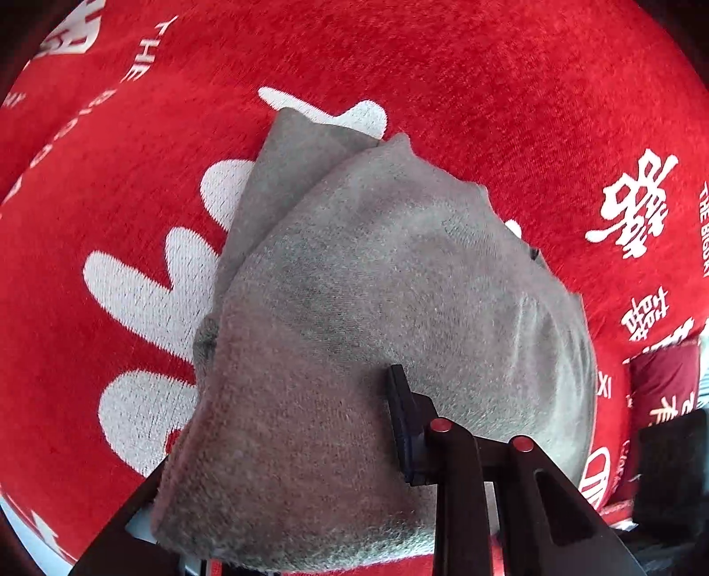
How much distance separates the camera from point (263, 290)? 108 millimeters
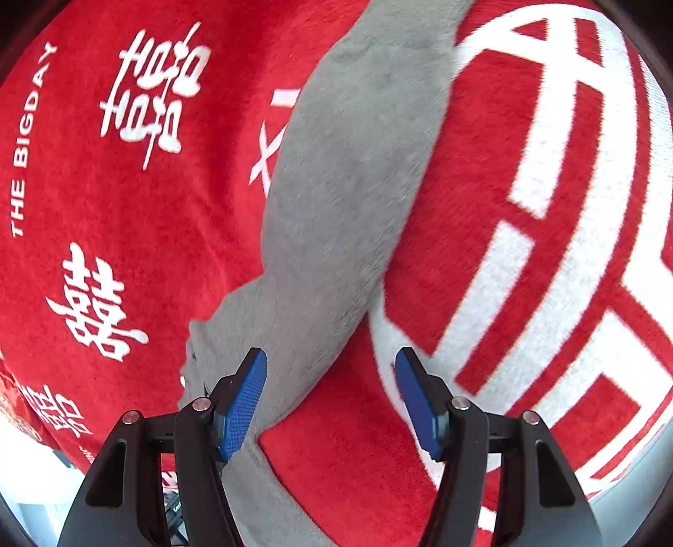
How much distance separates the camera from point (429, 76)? 80 millimeters
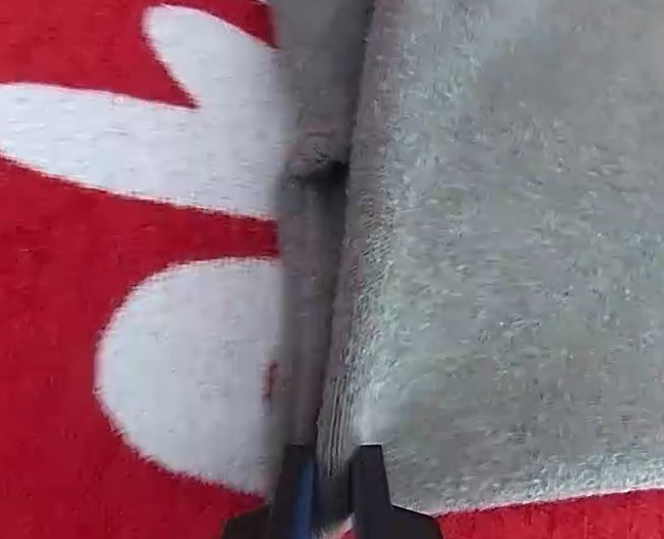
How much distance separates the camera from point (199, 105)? 153 millimeters
